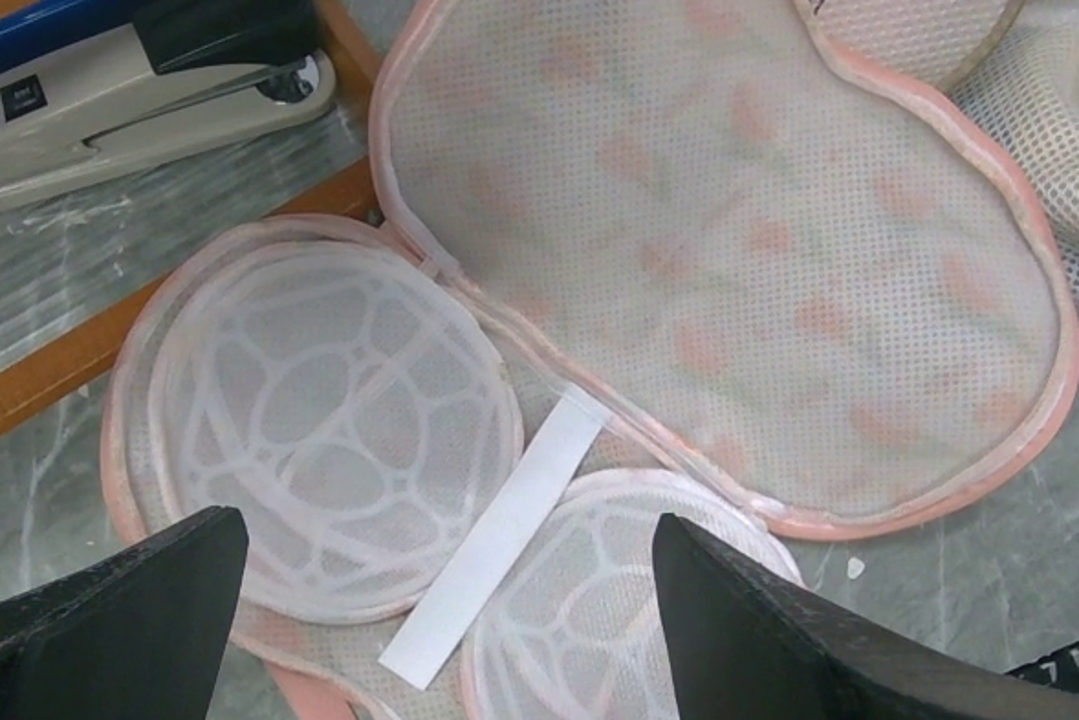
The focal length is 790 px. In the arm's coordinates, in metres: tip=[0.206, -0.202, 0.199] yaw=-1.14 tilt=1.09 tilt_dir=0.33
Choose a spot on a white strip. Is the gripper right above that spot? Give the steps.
White strip: at (499, 539)
Where the gripper would land: (374, 557)
Offset right in the image ≈ 0.051 m
Offset up in the image ≈ 0.008 m
Image right, in the arm's axes = (cos(yaw), sin(yaw)) = (cos(-1.14), sin(-1.14)) = (0.418, -0.909)
Image up, in the arm's axes = (-sin(yaw), cos(yaw)) = (0.909, 0.418)
Move = offset right × image right + offset up × image up = 0.051 × (0.418, -0.909) + 0.008 × (0.909, 0.418) = (0.029, -0.043) m
Target = tip + move = (0.206, -0.202) + (0.029, -0.043) = (0.235, -0.245) m
Distance to move = √(0.029² + (-0.043)²) = 0.052 m
Lined up (within 0.02 m)? 0.052 ≥ 0.02, so no
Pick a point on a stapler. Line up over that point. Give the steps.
Stapler: at (127, 79)
Where the gripper would land: (374, 557)
Offset right in the image ≈ -0.100 m
Offset up in the image ≈ 0.166 m
Image right, in the arm's axes = (cos(yaw), sin(yaw)) = (cos(-1.14), sin(-1.14)) = (0.418, -0.909)
Image up, in the arm's axes = (-sin(yaw), cos(yaw)) = (0.909, 0.418)
Move = offset right × image right + offset up × image up = -0.100 × (0.418, -0.909) + 0.166 × (0.909, 0.418) = (0.109, 0.160) m
Target = tip + move = (0.206, -0.202) + (0.109, 0.160) = (0.315, -0.042) m
Distance to move = √(0.109² + 0.160²) = 0.194 m
Lined up already (within 0.02 m)? 0.194 ≥ 0.02, so no
